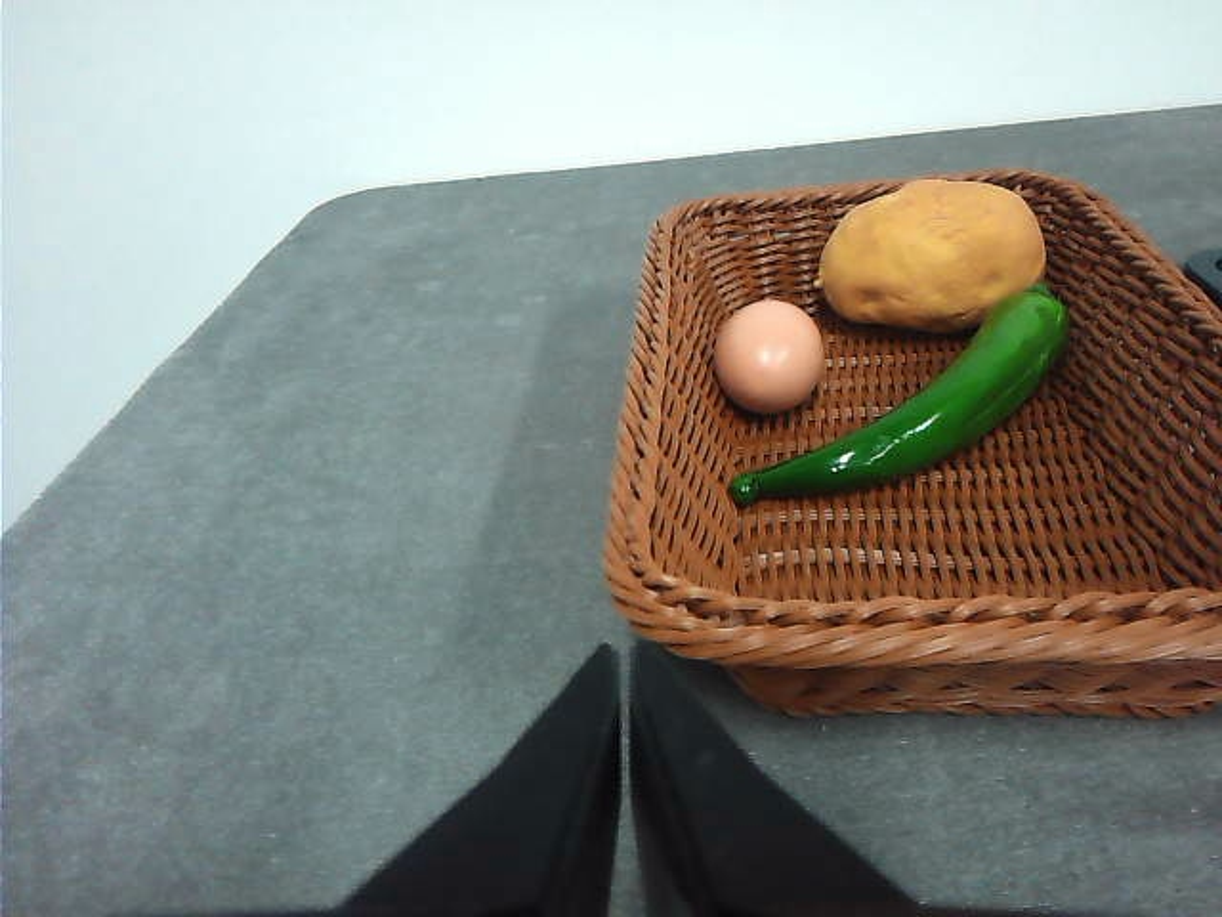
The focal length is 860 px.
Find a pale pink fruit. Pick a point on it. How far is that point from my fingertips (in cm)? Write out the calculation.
Where the fingertips would meet: pixel (632, 668), depth ≈ 12.3 cm
Pale pink fruit: pixel (772, 354), depth ≈ 33.0 cm
Ahead = object depth − fingertip depth = 33.0 − 12.3 = 20.7 cm
Right of the fingertips ≈ 5.5 cm
Down from the fingertips ≈ -7.0 cm
Straight-line distance = √(ahead² + right² + down²) = √(20.7² + 5.5² + (-7.0)²) = 22.5 cm
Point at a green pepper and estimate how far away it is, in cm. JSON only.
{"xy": [913, 419], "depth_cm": 30.4}
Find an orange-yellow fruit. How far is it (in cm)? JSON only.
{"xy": [934, 251], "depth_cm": 35.6}
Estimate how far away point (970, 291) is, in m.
0.364
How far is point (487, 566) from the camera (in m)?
0.317
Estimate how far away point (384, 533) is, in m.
0.339
